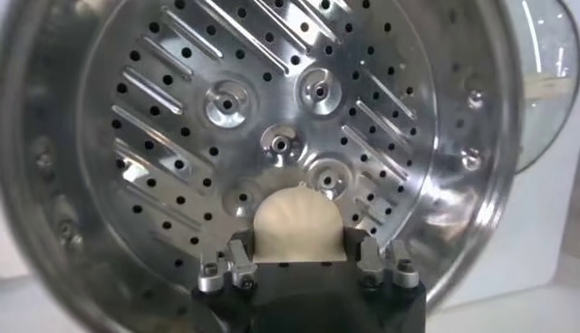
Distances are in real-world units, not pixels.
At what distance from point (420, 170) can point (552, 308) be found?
519mm

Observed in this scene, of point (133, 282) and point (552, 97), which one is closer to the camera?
point (133, 282)

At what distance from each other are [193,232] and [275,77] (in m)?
0.136

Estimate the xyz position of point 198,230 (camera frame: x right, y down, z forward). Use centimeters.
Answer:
(-7.4, 4.7, 23.7)

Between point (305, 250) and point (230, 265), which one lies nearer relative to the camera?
point (230, 265)

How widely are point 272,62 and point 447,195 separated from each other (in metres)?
0.178

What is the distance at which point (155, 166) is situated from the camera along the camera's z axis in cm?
21.8

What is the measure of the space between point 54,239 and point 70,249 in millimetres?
11

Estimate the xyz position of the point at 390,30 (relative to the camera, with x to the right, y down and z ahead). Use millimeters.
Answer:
(78, -113, 237)

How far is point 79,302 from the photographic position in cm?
15.7

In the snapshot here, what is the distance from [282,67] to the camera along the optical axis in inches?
8.85

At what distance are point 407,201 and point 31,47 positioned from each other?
0.911ft

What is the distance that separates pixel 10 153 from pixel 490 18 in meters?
0.270

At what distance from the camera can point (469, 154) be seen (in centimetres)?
23.1

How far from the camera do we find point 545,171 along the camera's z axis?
523mm

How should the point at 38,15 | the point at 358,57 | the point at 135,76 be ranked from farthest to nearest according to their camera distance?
the point at 358,57 > the point at 135,76 > the point at 38,15

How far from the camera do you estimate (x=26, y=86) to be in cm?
13.7

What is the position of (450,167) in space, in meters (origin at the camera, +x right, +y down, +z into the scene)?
(0.133, -0.003, 0.250)

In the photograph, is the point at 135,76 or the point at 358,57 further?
the point at 358,57

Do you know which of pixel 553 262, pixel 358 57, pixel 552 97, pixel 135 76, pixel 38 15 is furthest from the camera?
pixel 553 262

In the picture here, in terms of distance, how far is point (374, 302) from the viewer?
138mm

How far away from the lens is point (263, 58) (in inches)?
8.67

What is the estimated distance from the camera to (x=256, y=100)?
0.225 meters
